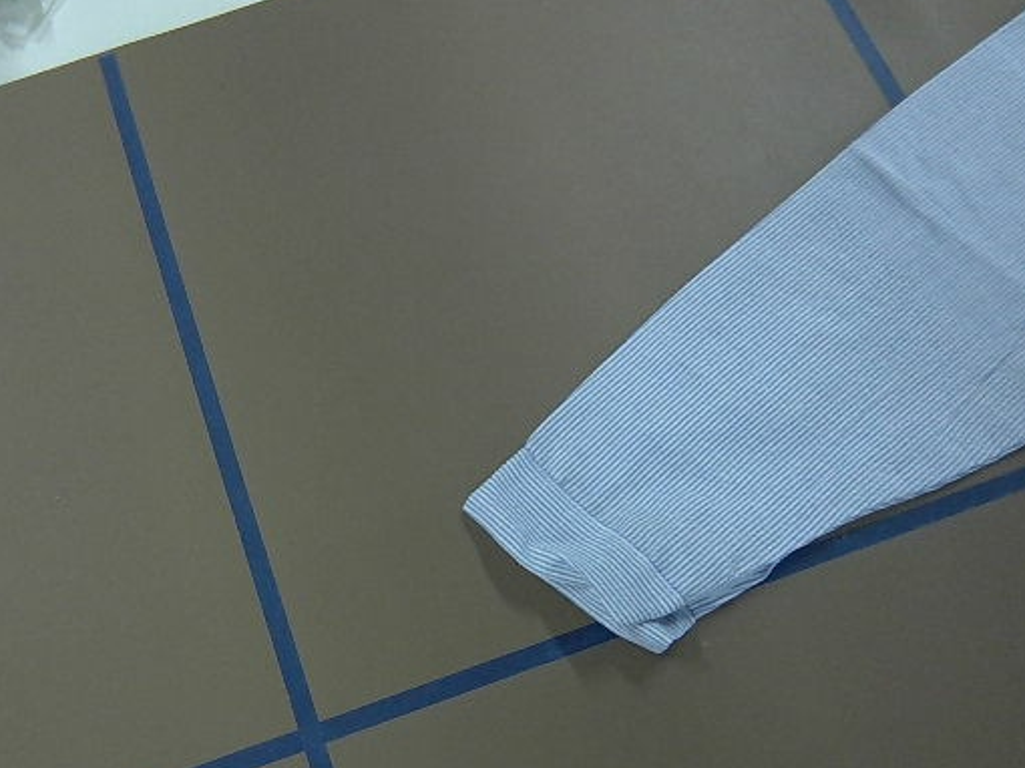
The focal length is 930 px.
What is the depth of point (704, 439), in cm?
45.8
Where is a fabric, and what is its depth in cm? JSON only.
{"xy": [855, 358], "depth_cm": 46.7}
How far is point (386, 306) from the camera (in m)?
0.49
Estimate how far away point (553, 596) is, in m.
0.44
